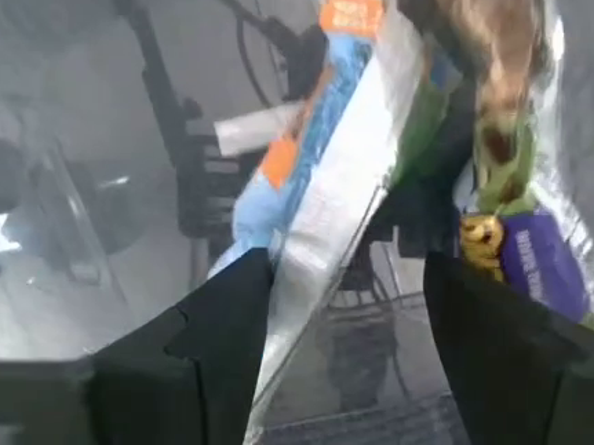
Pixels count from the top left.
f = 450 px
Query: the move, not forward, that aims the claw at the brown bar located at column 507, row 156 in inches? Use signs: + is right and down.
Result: 1.1, -1.3
